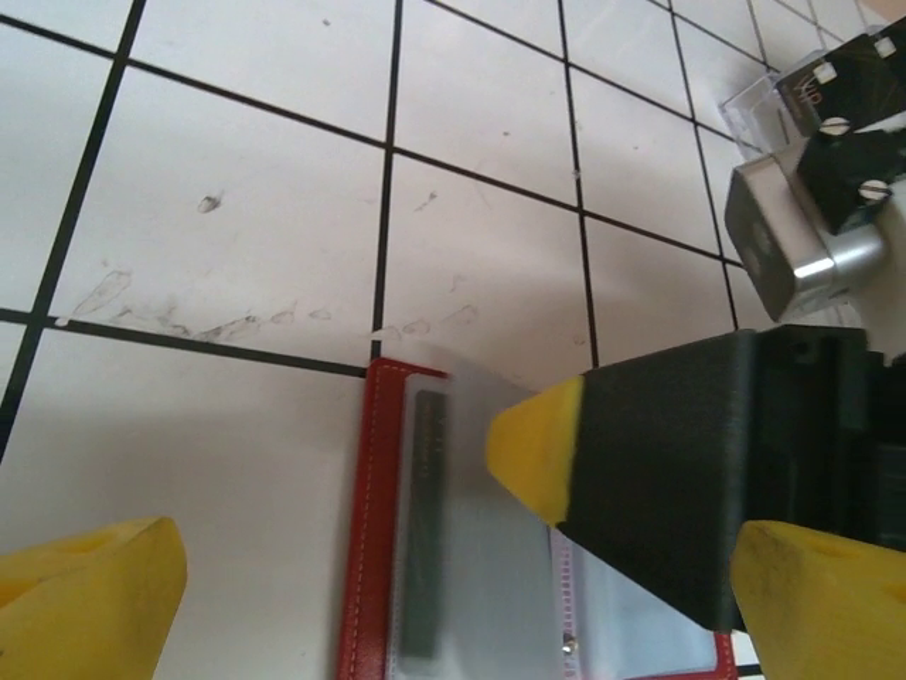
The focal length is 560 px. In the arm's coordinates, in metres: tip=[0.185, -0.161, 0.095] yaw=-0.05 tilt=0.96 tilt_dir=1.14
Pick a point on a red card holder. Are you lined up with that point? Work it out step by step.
Red card holder: pixel (370, 563)
Spot straight below the gripper: (316, 560)
Error right in the picture ≈ 0.017 m
Error up in the picture ≈ 0.000 m
Picture right, in the arm's axes = (cos(yaw), sin(yaw)) = (cos(-0.05), sin(-0.05)) = (0.999, -0.050)
Picture up, in the arm's axes = (-sin(yaw), cos(yaw)) = (0.050, 0.999)
Move = error right · picture right + error up · picture up = 0.017 · (0.999, -0.050) + 0.000 · (0.050, 0.999) = (0.017, -0.001) m
Target = tip + move = (0.185, -0.161) + (0.017, -0.001) = (0.202, -0.162) m
Length of the move = √(0.017² + (-0.001)²) = 0.017 m
Lined up (within 0.02 m)? 0.017 < 0.02, so yes
